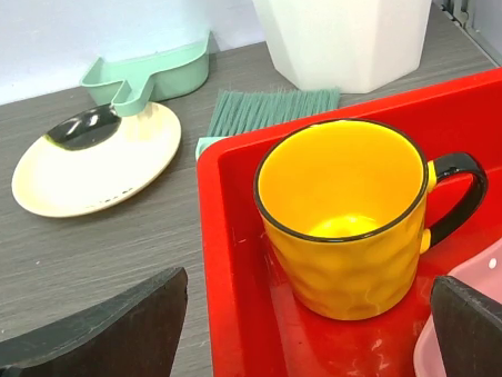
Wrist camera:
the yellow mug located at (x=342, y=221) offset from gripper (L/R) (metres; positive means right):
+0.021
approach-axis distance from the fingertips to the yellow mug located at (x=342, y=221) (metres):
0.109
